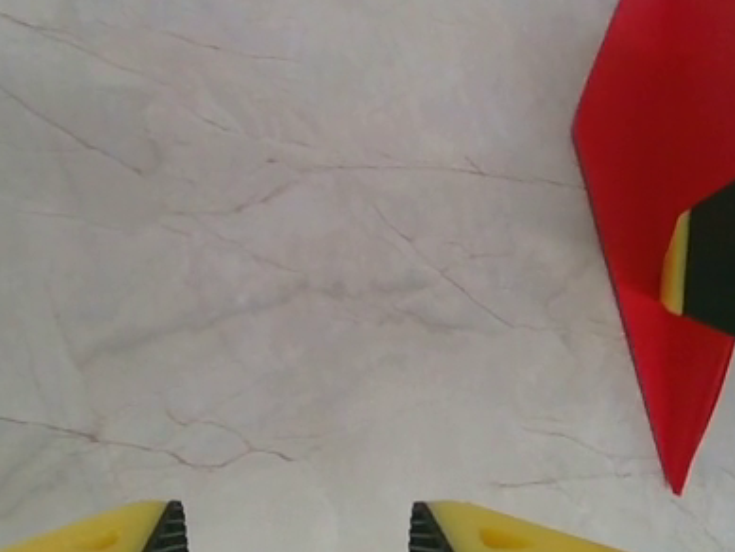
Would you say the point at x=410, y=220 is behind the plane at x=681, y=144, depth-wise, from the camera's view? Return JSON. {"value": false}
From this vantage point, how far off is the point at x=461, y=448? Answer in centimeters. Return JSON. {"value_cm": 22.5}
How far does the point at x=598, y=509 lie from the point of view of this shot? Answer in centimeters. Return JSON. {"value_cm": 24.9}
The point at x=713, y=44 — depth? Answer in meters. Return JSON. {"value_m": 0.278}
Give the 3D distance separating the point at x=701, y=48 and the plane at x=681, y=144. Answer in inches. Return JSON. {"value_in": 1.5}
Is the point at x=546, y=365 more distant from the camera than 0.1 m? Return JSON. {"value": true}
